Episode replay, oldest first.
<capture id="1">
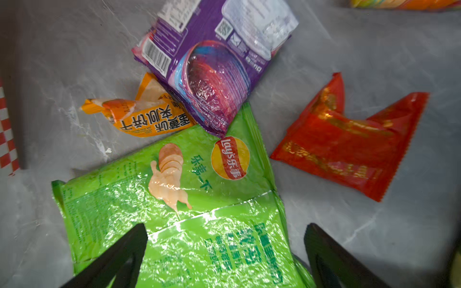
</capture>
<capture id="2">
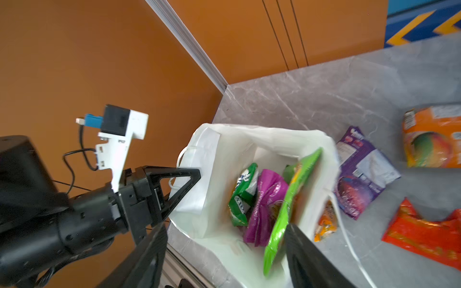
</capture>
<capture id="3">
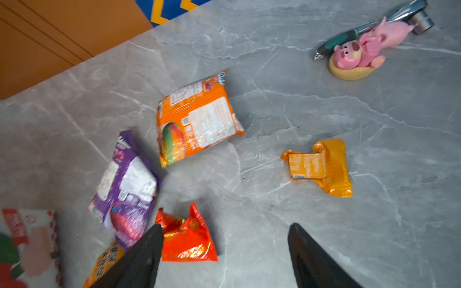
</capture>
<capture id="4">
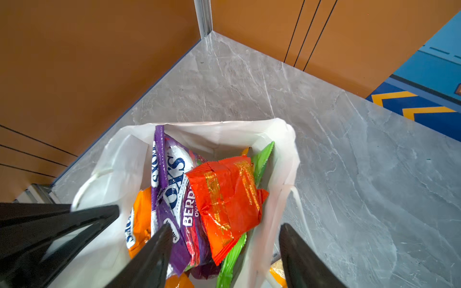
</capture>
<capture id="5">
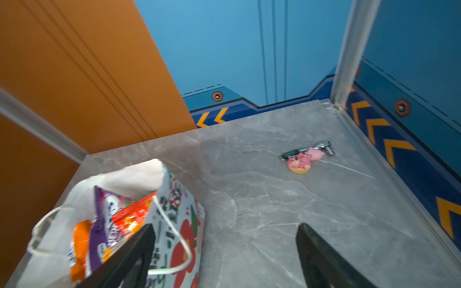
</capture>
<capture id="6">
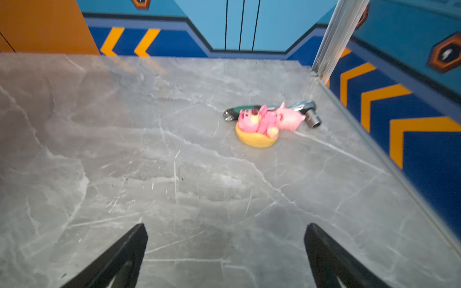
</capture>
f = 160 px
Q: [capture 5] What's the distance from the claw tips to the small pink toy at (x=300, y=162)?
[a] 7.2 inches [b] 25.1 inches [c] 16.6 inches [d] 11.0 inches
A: [c]
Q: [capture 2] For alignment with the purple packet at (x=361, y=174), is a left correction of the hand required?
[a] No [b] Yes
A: [a]
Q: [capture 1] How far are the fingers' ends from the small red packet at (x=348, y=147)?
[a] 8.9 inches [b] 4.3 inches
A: [b]
